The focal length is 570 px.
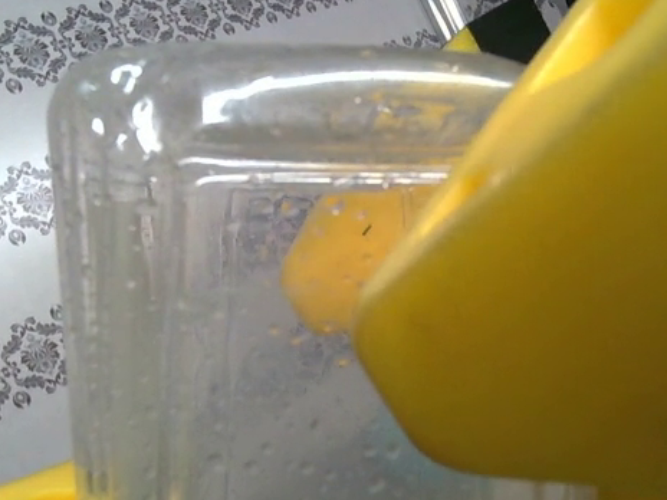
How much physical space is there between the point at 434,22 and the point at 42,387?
26.23 inches

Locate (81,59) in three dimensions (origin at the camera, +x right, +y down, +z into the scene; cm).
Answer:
(-25.6, -19.3, 58.2)

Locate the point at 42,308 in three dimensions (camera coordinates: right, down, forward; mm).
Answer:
(-268, 54, 527)

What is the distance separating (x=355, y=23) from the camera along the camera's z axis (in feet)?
2.437

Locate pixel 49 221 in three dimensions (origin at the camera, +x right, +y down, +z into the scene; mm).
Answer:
(-268, -26, 542)

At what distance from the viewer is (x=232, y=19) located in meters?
0.666

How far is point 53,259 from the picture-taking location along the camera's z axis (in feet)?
1.767

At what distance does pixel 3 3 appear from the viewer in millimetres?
559

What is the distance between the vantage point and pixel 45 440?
1.667 feet

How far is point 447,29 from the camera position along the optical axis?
0.788m

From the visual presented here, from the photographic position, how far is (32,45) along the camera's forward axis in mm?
564

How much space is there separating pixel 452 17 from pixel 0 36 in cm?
54.9

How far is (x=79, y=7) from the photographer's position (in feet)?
1.939

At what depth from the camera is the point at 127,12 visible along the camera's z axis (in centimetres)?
61.2
